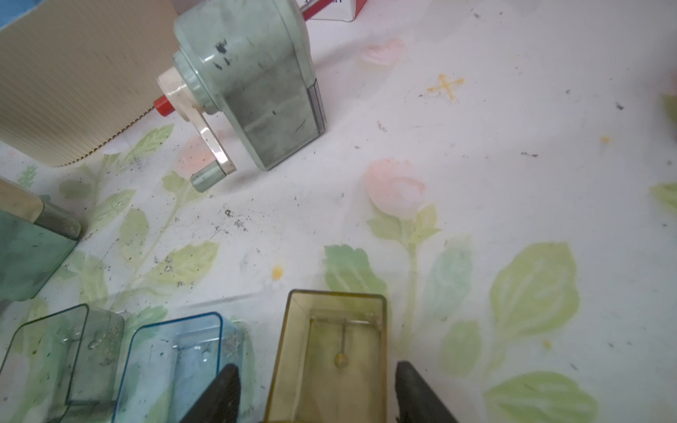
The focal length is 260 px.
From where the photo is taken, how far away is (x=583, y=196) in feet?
0.490

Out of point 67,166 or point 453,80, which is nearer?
point 453,80

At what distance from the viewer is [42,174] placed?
0.769 feet

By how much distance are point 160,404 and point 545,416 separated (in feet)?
0.589

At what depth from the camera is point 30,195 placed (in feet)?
0.524

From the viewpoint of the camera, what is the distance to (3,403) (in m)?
0.141

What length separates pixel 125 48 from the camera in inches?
8.34

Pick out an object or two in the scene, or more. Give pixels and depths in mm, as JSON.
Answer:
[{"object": "yellowish translucent plastic tray", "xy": [338, 327], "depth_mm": 135}]

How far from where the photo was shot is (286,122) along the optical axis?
169 mm

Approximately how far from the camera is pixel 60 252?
17.6 cm

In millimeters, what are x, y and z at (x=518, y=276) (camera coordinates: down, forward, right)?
(30, 135, 87)

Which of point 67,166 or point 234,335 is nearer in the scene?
point 234,335

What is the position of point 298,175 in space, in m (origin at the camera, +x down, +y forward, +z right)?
(-0.023, 0.185, -0.029)

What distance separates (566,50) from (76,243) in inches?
14.89

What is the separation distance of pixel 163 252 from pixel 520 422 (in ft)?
0.693

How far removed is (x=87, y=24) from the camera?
0.605 ft

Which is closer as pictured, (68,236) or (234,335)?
(234,335)

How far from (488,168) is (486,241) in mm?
45
